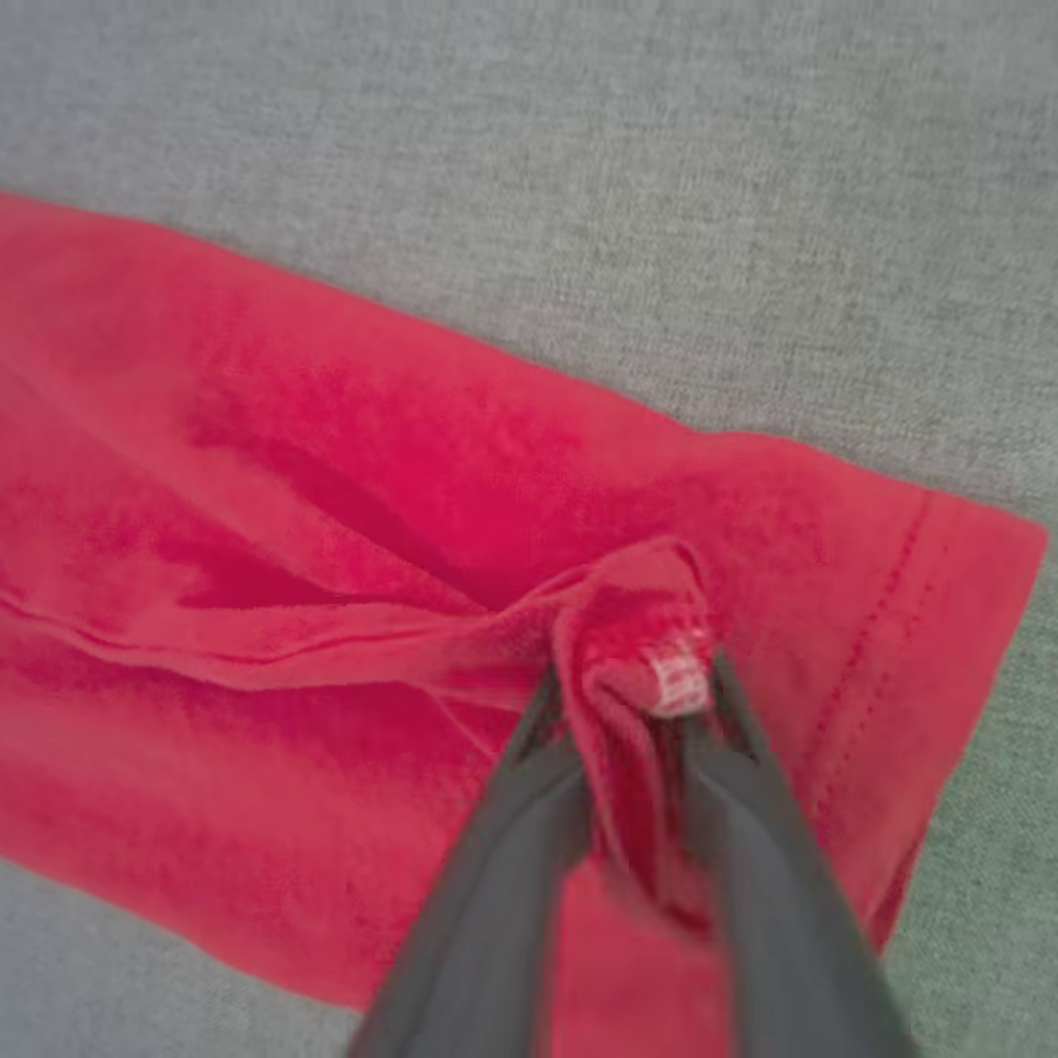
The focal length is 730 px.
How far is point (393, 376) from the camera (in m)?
0.126
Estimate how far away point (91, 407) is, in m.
0.136
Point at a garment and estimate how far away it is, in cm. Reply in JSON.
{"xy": [162, 556], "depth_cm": 13.5}
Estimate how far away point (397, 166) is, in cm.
14.1
